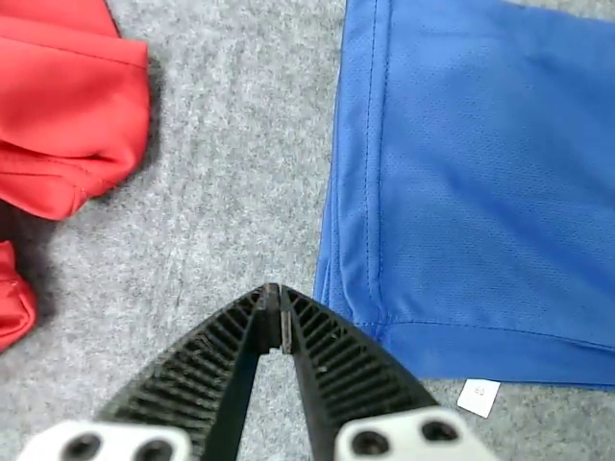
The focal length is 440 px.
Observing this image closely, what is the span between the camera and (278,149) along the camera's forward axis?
0.631 feet

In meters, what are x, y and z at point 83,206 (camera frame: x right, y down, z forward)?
(-0.096, -0.008, 0.196)

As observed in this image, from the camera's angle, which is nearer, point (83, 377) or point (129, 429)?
point (129, 429)

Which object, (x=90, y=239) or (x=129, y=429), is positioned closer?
(x=129, y=429)

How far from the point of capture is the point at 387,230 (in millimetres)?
189

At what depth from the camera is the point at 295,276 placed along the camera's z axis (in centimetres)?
19.5

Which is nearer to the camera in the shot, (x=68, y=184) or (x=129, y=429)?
(x=129, y=429)

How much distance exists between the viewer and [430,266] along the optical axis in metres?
0.189

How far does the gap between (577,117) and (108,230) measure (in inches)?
8.15

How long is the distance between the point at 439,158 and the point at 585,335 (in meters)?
0.097

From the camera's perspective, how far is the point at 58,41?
15.9 cm

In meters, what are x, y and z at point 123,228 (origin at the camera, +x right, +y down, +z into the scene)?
(-0.078, 0.001, 0.197)

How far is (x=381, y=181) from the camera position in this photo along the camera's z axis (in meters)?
0.189

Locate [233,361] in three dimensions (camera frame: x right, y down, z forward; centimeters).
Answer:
(-1.4, 3.0, 9.5)

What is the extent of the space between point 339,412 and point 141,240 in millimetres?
143

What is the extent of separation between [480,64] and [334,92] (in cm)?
6.2

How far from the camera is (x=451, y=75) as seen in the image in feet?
0.608

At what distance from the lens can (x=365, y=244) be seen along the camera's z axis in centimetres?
19.0

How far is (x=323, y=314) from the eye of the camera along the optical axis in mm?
111

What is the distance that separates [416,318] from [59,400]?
6.58 inches

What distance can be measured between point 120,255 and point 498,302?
6.57 inches
